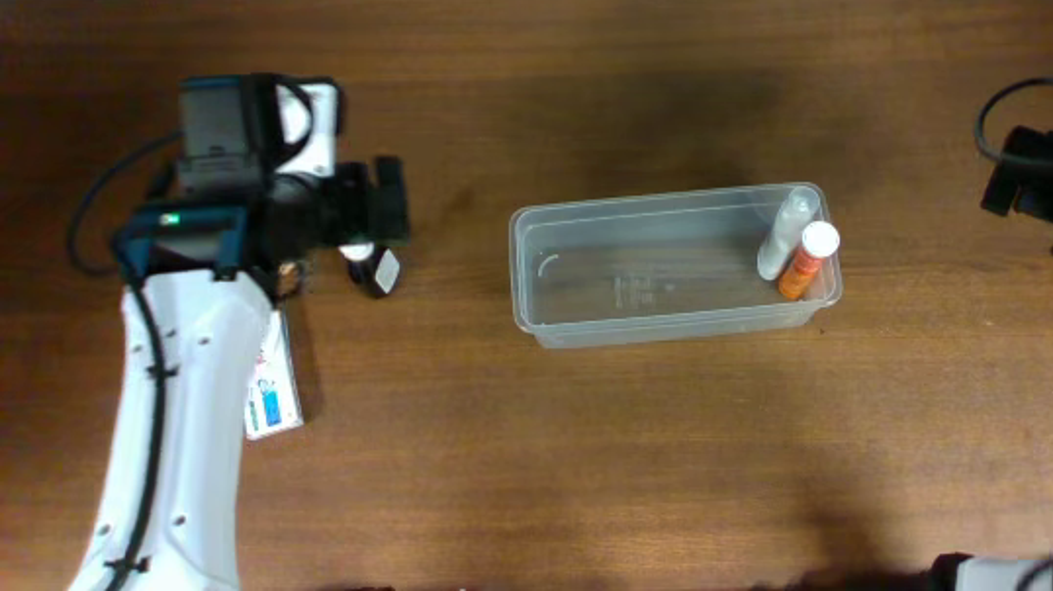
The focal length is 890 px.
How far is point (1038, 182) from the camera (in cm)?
65.5
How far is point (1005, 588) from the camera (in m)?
0.610
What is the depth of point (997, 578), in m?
0.627
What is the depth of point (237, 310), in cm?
48.1
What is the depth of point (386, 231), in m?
0.701
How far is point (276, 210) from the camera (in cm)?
53.2
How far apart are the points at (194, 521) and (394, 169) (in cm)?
33.8
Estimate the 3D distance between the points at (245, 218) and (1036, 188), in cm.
53.7
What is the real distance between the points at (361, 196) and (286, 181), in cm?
6.2
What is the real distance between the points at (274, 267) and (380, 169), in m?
0.178
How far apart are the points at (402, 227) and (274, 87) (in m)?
0.156
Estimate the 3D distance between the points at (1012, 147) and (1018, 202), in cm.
5.0
